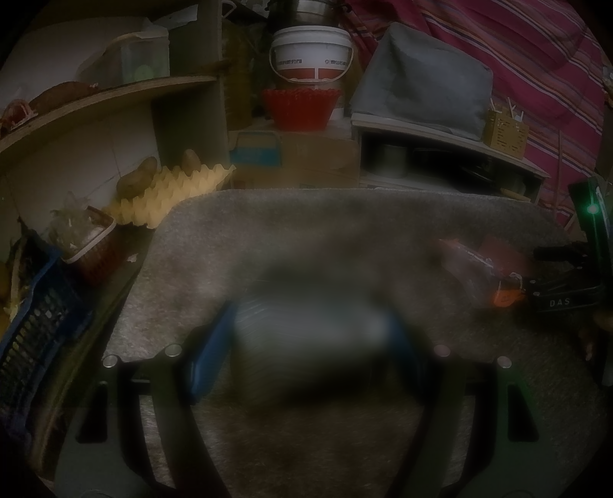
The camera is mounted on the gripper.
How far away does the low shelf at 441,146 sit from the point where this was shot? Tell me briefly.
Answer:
About 0.692 m.
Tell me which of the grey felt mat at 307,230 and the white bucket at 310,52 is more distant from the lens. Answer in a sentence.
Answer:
The white bucket is the more distant one.
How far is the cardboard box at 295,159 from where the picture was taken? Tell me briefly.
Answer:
0.579 m from the camera.
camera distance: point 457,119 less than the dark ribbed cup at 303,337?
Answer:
No.
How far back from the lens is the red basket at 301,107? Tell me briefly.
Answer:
0.557 m, roughly.
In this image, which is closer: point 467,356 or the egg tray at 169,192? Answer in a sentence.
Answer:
The closer one is point 467,356.
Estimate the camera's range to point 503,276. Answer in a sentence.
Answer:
That's 0.154 m.
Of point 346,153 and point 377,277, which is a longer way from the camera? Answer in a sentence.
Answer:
Point 346,153 sits farther back.
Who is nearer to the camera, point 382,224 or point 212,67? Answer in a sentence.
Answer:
Point 382,224 is closer to the camera.
